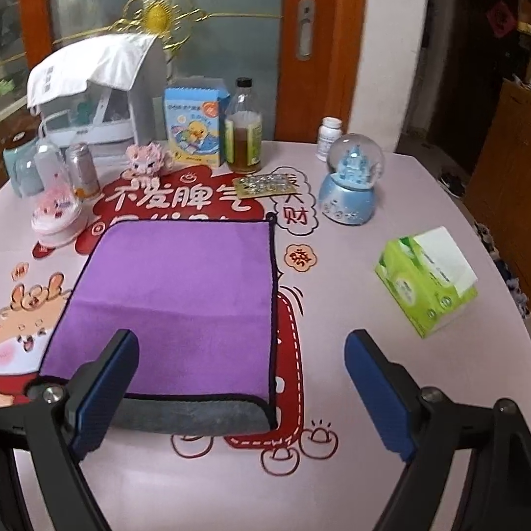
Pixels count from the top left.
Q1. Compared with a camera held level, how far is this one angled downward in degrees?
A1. Around 48°.

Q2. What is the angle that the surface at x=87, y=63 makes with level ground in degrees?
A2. Around 44°.

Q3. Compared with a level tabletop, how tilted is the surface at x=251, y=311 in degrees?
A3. Around 1°.

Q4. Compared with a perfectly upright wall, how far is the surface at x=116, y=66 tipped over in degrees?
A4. Around 36°.

